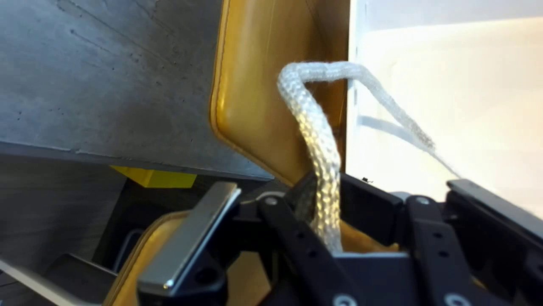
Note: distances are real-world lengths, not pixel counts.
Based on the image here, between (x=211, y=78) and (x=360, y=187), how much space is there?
1.645 ft

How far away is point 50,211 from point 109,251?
352 millimetres

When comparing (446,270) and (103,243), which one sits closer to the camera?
(446,270)

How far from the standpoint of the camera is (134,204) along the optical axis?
55.56 inches

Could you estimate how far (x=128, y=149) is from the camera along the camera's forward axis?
1.518 ft

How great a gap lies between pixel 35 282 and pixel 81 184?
0.615m

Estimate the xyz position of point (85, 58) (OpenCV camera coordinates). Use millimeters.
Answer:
(-212, -108, 354)

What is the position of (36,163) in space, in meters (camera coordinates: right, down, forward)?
(-0.788, 0.035, 1.045)

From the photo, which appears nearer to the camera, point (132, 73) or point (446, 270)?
point (446, 270)

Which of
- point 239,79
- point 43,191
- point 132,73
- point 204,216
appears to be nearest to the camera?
point 204,216

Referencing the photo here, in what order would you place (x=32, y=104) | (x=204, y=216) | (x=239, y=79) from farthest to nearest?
(x=32, y=104) → (x=239, y=79) → (x=204, y=216)

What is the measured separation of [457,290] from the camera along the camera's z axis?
7.2cm

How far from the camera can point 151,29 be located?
1.385 ft

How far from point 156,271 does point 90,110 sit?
36.4 centimetres

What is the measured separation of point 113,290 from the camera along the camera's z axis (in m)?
0.239

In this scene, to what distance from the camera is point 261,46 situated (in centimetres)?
27.3

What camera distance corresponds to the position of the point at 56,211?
1179 millimetres

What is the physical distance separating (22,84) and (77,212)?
45.02 inches

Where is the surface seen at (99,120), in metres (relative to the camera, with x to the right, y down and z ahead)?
(-0.221, -0.043, 0.398)

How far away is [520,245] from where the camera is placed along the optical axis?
0.326ft

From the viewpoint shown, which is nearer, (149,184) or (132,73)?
(132,73)

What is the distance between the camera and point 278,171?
332 mm

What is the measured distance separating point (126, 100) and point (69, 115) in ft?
0.266
